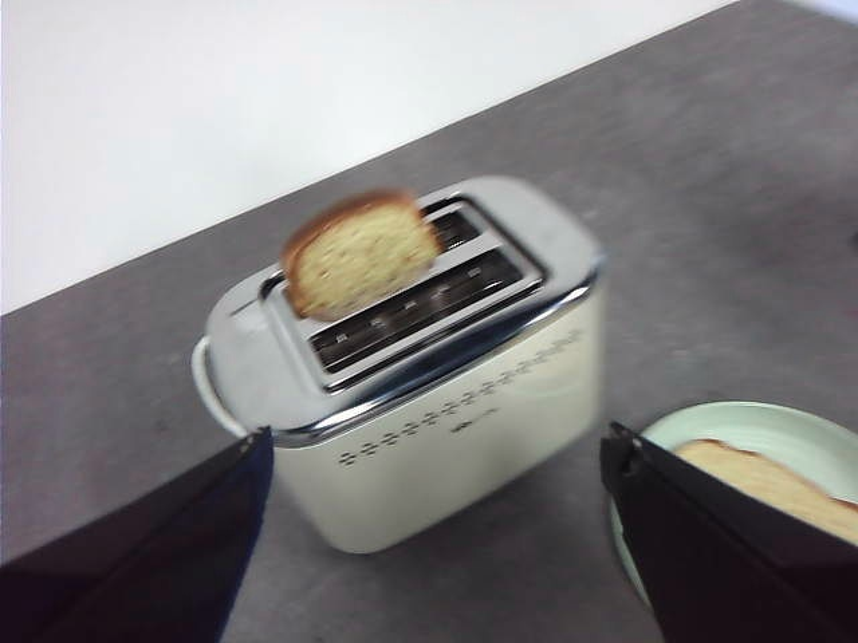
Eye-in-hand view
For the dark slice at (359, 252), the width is 6.6 cm.
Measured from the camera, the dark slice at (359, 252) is 39.2 cm away.
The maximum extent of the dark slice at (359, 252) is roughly 9.8 cm.
